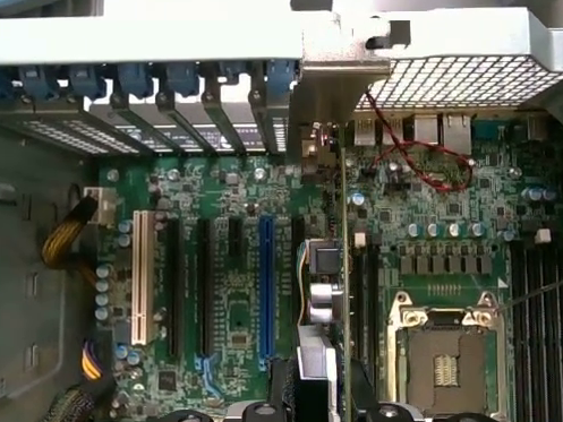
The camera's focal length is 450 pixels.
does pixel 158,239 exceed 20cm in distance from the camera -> yep
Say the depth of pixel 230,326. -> 29.7cm
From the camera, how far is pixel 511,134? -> 29.5cm
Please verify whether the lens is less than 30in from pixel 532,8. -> yep
